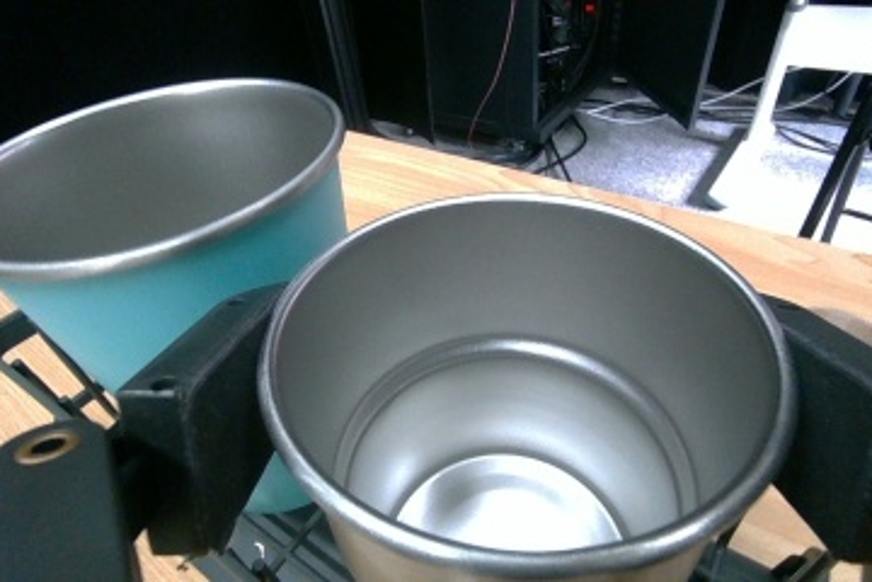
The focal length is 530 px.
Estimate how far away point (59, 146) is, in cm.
13.2
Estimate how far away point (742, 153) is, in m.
1.504
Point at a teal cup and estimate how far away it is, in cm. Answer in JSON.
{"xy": [158, 204], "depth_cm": 15.2}
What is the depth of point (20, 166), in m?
0.124
